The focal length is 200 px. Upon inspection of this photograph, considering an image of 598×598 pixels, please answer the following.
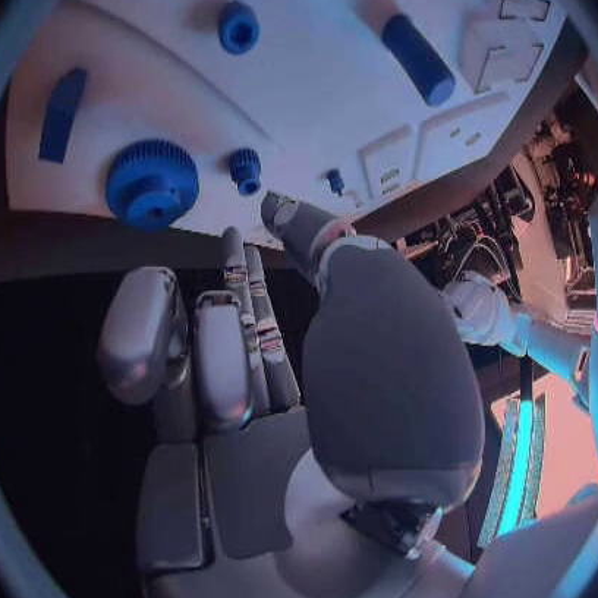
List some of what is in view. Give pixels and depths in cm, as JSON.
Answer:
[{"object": "gear", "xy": [151, 181], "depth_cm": 8.5}]

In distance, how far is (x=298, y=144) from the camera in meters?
0.125

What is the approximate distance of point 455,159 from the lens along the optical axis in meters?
0.193

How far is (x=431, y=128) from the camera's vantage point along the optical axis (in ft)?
0.423

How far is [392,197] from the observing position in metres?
0.266

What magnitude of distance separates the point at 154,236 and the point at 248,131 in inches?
5.21

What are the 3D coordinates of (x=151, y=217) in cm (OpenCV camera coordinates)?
(-9.1, -4.0, 9.8)

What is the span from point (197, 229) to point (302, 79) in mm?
149

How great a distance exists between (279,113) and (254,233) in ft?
0.487

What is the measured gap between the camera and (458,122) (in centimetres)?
12.1

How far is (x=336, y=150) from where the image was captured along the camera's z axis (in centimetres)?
14.5

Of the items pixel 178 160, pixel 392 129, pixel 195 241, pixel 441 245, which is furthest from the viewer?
pixel 441 245

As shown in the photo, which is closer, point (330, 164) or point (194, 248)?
point (330, 164)

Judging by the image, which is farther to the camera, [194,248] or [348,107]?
[194,248]

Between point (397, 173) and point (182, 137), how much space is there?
8.53 inches

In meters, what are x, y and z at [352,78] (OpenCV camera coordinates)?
(0.029, -0.098, 0.081)

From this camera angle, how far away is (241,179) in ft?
0.371

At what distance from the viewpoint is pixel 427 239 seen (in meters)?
1.402
